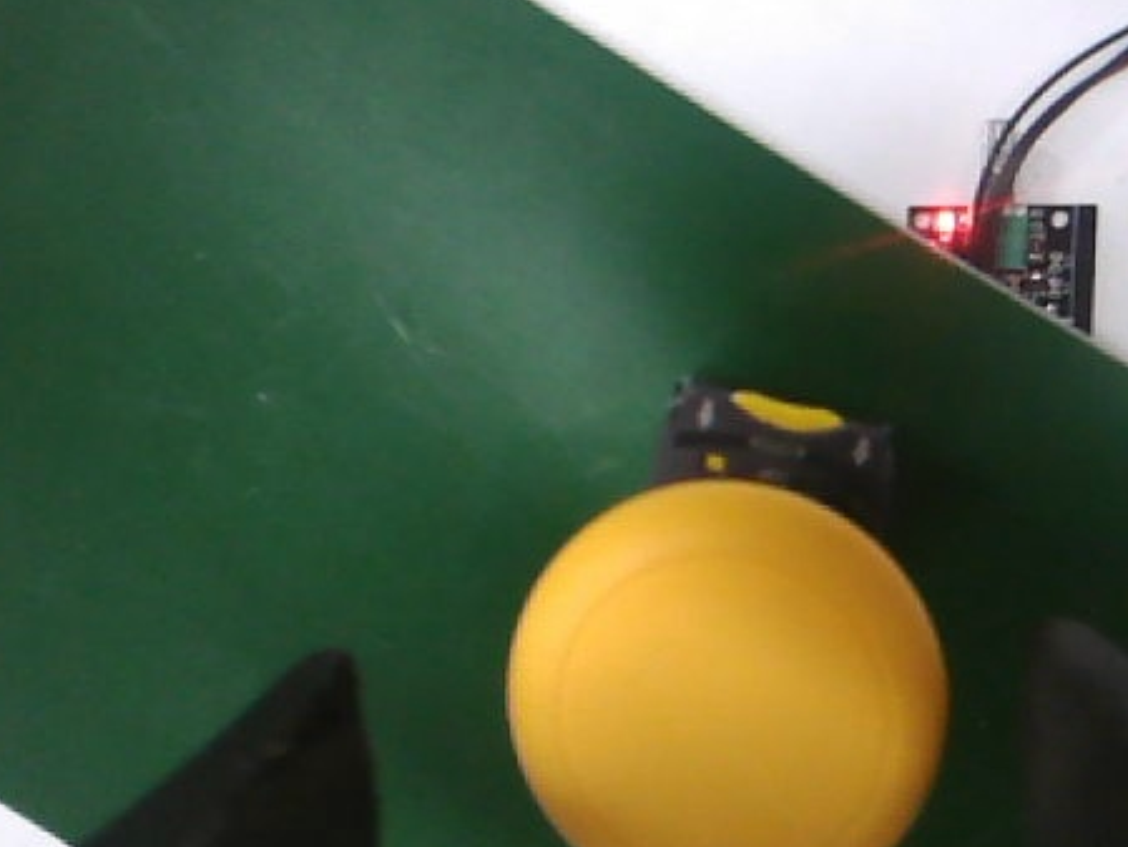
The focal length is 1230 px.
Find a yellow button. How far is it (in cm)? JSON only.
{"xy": [729, 667], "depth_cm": 11.5}
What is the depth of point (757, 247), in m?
0.171
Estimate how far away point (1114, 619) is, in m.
0.174
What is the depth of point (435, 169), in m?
0.174
